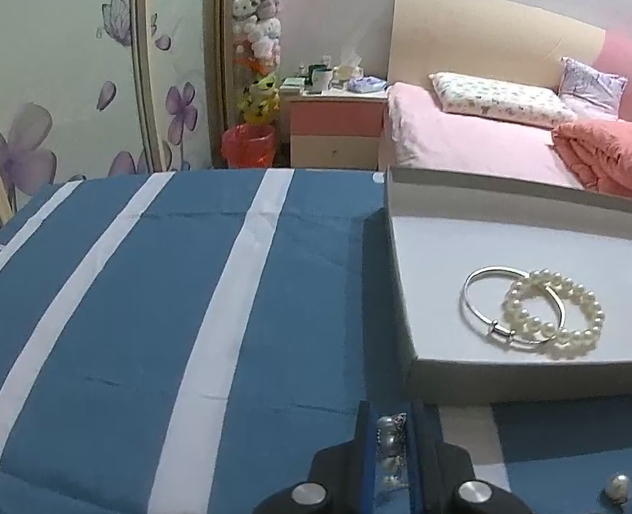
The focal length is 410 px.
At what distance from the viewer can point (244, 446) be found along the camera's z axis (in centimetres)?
17.0

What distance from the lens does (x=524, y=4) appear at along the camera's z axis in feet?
5.50

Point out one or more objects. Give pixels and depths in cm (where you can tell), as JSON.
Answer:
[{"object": "grey tray", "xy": [593, 379], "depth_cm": 16.3}, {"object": "silver bangle", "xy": [475, 305]}, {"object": "loose pearl", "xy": [616, 485], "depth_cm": 12.7}, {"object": "pearl bracelet", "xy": [556, 311]}]

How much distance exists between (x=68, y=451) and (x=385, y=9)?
7.188 ft

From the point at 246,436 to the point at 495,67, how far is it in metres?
2.21

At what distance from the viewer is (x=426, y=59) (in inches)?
74.22

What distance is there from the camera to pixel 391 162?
4.863 feet

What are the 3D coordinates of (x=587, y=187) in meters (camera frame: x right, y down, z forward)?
(0.868, -0.259, 1.122)

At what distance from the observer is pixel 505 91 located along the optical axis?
1691 mm

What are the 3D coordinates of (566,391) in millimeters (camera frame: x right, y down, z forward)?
(125, 66, 170)

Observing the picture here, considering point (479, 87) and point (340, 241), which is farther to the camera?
point (479, 87)

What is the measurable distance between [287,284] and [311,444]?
0.11 meters

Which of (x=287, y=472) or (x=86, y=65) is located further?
(x=86, y=65)

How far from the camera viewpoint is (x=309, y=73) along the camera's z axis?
1931 millimetres

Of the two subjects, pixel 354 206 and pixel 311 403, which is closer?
pixel 311 403

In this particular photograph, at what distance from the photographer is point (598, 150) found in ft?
3.55

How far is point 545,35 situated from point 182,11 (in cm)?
175.9

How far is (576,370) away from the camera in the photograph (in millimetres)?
159
